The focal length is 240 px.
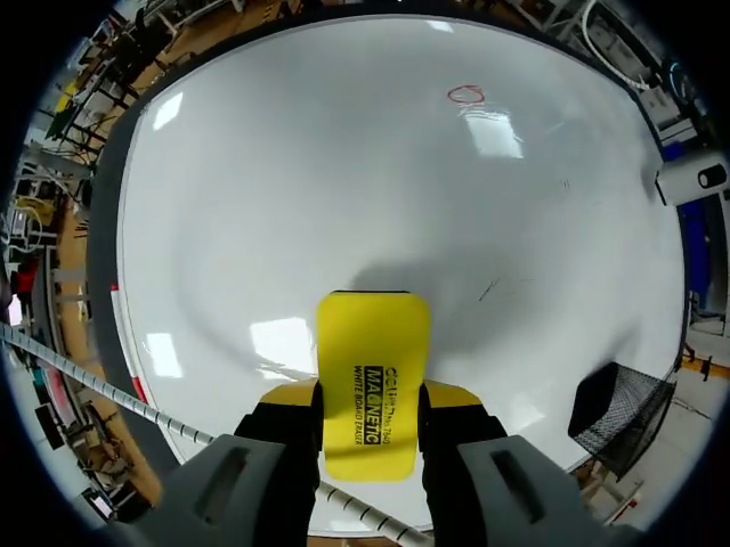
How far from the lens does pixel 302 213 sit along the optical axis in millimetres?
148

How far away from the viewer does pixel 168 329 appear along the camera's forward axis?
0.497 feet

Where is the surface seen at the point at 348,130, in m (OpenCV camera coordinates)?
(-0.016, -0.105, 0.147)

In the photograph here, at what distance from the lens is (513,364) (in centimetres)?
14.8

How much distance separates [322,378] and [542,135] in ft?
0.812

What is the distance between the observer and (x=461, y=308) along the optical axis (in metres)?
0.148

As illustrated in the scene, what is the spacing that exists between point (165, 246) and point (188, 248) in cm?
3.2

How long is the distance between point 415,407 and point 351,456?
4.1cm

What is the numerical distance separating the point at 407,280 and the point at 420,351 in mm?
61

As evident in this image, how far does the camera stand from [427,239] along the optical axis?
14.7 cm

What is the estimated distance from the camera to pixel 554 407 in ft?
0.484

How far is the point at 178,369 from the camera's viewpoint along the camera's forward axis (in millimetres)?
152

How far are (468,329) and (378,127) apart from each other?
0.154 m

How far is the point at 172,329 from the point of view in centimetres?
15.1

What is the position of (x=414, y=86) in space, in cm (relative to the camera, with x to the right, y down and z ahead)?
(3.5, -15.5, 14.5)

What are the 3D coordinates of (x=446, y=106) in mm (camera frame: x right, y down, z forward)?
(59, -134, 145)

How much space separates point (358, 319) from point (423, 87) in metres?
0.184

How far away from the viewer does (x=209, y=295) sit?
0.150 metres
